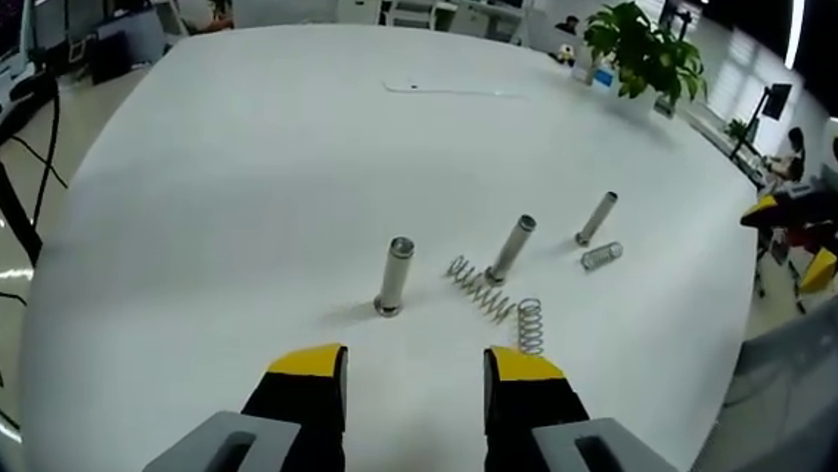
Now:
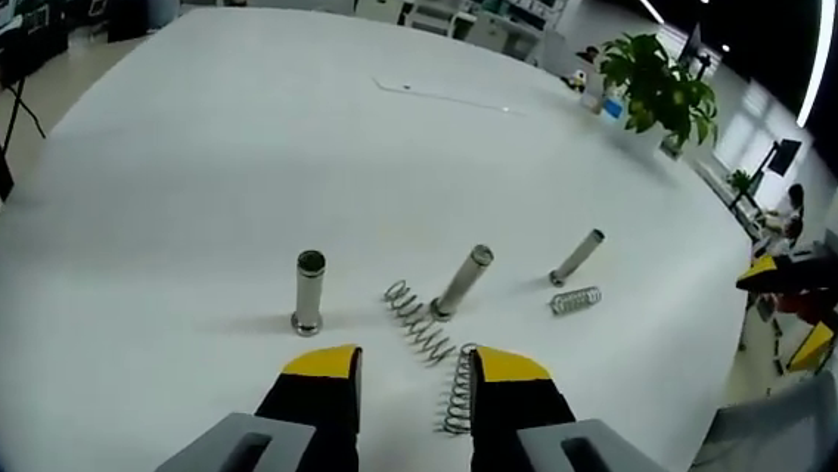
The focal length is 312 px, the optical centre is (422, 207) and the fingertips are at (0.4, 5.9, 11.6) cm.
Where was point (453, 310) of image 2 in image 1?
[505, 275]
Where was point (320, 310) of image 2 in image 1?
[404, 290]
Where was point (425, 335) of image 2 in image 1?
[489, 299]
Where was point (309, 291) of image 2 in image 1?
[397, 273]
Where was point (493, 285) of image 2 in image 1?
[532, 251]
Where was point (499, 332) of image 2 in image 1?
[544, 291]
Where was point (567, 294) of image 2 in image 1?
[593, 251]
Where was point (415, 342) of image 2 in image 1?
[481, 306]
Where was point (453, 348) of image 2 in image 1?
[511, 307]
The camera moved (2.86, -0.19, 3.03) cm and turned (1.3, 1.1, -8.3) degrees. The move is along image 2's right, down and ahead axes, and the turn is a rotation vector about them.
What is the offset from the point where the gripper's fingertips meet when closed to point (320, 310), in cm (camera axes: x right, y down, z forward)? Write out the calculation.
Same point in image 1: (404, 290)
Lens distortion: too large to triangulate
Estimated depth ≈ 16.2 cm
Right of the camera ≈ -5.7 cm
Down from the camera ≈ 5.8 cm
From the fingertips = (right, down, depth) - fingertips = (-5.7, 5.8, 16.2) - (0.4, 5.9, 11.6) = (-6.1, -0.1, 4.6) cm
If I closed now, would that point be between the fingertips? no
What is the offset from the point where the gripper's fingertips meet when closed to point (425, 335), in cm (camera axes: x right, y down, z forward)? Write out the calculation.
Same point in image 1: (489, 299)
Lens distortion: small
Without the rotation = (489, 299) rotated by (-1.3, -1.1, 8.3) degrees = (469, 315)
Parallax in x = 469 - 425 = 44 px
Pixels from centre = 469 - 422 = 47 px
Depth = (focal length * move right - pixels from centre * move ahead) / parallax = (312 * 2.86 - 47 * 3.03) / 44 = (892.32 - 142.41) / 44 = 749.91 / 44 = 17.0 cm
Right of the camera ≈ 0.2 cm
Down from the camera ≈ 7.4 cm
From the fingertips = (right, down, depth) - fingertips = (0.2, 7.4, 17.0) - (0.4, 5.9, 11.6) = (-0.2, 1.5, 5.4) cm
If I closed now, would that point be between the fingertips? no
